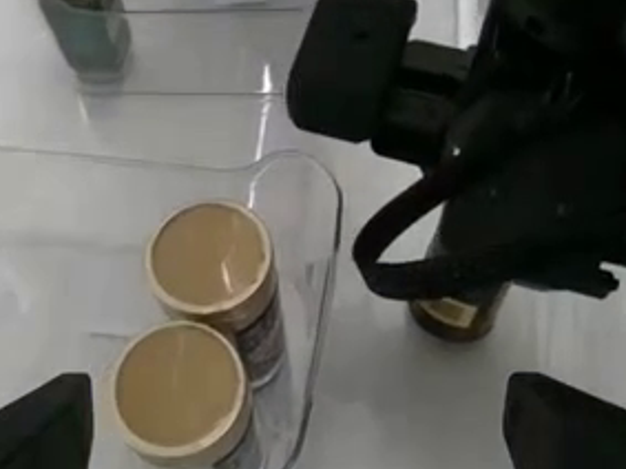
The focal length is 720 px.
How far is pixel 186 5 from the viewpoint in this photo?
56.6 centimetres

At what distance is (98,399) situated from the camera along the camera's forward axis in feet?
1.31

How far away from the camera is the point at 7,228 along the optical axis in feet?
1.52

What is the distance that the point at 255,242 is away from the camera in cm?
31.8

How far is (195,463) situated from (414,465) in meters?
0.14

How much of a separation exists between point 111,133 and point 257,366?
0.736ft

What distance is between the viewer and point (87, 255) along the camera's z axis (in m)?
0.45

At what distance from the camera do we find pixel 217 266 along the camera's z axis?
31.4 centimetres

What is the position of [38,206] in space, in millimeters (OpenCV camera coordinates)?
(-186, -19, 471)

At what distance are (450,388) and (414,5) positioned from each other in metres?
0.21

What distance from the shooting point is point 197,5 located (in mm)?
566

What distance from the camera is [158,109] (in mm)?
510

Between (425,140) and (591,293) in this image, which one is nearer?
(591,293)

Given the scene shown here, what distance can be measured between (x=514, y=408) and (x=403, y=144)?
0.601ft

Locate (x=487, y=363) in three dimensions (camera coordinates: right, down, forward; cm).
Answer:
(9.6, 7.3, 40.8)

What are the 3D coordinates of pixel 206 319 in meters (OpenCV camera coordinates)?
(-0.046, 0.037, 0.303)

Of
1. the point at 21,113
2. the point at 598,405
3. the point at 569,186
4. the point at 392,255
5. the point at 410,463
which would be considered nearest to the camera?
the point at 598,405

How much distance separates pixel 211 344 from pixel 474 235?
12.0 cm

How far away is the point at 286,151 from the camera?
486mm

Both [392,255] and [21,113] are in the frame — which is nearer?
[392,255]

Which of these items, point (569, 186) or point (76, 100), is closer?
point (569, 186)

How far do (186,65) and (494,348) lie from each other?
0.30 m

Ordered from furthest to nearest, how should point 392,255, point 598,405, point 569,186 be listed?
point 392,255
point 569,186
point 598,405
